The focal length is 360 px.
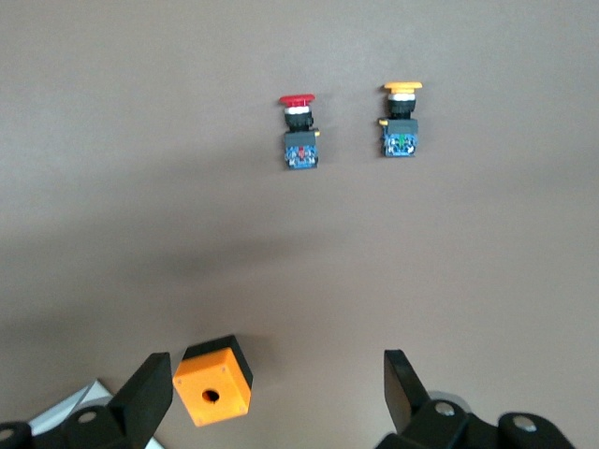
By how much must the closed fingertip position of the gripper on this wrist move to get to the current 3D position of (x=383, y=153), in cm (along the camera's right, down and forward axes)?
(10.2, -14.1, 24.2)

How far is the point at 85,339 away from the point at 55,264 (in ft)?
0.370

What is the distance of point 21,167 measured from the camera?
16.53 inches

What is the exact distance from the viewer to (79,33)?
1.239 ft

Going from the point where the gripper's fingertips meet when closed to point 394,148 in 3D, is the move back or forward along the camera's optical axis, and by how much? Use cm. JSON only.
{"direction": "forward", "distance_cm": 22.8}

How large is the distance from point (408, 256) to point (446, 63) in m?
0.228

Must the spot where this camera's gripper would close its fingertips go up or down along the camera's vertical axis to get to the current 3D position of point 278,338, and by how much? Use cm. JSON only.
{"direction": "down", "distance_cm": 9.3}

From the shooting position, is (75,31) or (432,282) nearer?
(75,31)

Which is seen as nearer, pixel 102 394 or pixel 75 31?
pixel 75 31

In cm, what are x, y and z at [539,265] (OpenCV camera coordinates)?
(30.8, 5.1, 46.4)

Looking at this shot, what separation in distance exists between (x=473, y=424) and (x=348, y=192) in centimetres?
34.5

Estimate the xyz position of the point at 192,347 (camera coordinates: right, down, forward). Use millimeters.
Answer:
(-149, 166, 492)

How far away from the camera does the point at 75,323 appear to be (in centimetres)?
48.3

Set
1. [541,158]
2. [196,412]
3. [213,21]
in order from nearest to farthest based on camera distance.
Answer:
1. [213,21]
2. [541,158]
3. [196,412]

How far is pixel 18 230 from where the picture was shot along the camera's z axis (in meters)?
0.443

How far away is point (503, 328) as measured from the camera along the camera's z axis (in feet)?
1.617

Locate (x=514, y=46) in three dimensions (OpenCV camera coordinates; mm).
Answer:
(229, -193, 385)

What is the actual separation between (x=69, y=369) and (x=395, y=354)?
536mm

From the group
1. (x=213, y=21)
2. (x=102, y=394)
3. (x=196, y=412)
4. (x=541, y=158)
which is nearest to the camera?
(x=213, y=21)

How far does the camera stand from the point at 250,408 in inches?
20.81

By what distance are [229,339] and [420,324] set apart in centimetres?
25.8

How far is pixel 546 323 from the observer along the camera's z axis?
0.491 meters

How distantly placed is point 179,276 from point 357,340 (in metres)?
0.254

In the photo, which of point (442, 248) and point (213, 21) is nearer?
point (213, 21)

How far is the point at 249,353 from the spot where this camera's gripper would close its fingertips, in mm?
361

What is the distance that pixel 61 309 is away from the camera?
0.477 meters

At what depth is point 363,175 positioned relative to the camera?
428 millimetres
